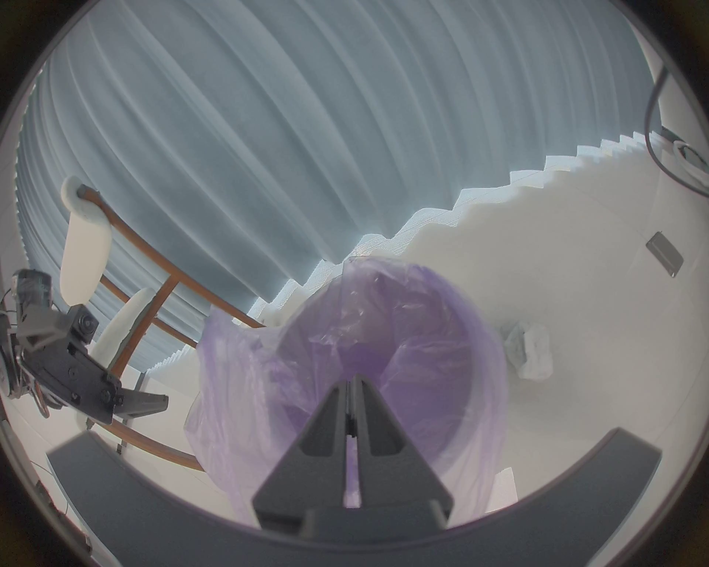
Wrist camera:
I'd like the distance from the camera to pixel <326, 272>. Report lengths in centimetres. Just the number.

65.5

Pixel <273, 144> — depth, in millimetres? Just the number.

425

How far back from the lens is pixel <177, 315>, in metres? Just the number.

0.851

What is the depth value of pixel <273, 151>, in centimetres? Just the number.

43.3

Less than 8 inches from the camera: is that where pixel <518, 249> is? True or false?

False

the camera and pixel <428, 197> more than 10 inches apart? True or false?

True

